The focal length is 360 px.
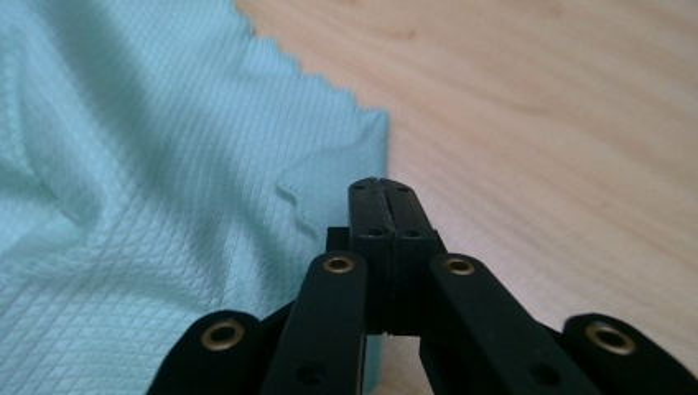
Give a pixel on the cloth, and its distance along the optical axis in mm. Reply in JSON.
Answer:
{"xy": [148, 180], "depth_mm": 119}

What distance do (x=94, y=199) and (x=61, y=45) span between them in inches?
2.47

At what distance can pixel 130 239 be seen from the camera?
109 mm

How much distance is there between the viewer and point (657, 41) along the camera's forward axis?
0.553 feet

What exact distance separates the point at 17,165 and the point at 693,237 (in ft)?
0.76

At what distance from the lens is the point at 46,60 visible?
0.13 metres

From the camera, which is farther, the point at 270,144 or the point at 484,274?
the point at 270,144

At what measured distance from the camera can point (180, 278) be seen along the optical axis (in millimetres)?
98

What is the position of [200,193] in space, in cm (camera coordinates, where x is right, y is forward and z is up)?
(-5.0, 12.1, 0.1)

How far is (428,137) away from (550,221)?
5.3 centimetres

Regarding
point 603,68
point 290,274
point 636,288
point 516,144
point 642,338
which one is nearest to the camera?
point 642,338

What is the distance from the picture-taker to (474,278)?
0.07 m

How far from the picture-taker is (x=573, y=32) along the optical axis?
168 mm

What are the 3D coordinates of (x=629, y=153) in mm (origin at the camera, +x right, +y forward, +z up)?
(111, 140, 17)

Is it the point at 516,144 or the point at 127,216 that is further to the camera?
the point at 516,144

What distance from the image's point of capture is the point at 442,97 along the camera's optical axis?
14.6 centimetres

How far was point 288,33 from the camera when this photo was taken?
156mm

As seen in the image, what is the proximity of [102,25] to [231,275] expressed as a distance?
121 mm
